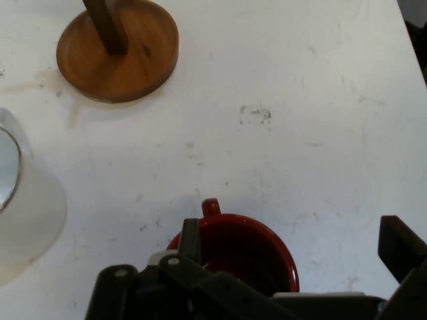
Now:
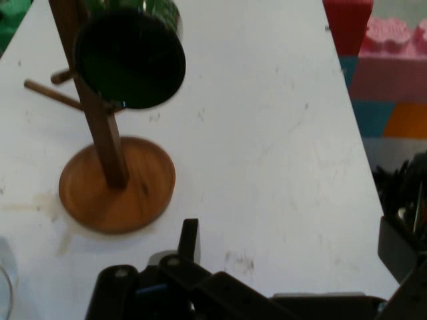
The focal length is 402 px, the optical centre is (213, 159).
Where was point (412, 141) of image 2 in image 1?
out of view
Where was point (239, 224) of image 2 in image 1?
[252, 77]
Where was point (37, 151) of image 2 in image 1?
[29, 29]
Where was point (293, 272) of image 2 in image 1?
[313, 117]
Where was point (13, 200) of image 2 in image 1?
[14, 80]
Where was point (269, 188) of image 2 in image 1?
[282, 36]
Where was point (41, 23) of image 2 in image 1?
out of view
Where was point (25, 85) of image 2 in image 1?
out of view
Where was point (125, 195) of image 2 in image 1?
[127, 60]
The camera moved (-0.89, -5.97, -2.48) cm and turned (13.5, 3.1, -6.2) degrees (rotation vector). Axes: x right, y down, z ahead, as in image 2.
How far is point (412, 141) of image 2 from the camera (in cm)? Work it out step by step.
In image 1: out of view, so can't triangulate
Depth ≈ 137.6 cm
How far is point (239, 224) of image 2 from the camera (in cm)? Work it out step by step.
In image 1: (252, 77)
Lens distortion: small
Without the rotation = (252, 77) rotated by (-13.5, -3.1, 6.2) degrees = (233, 176)
Shift in y = 176 − 224 = -48 px
Pixels from centre = 176 − 159 = 17 px
Depth = (focal length × move down − pixels from centre × move ahead) ÷ shift = (402 × (-5.97) − 17 × (-2.48)) ÷ (-48) = (-2399.94 − (-42.16)) ÷ (-48) = -2357.78 ÷ (-48) = 49.1 cm
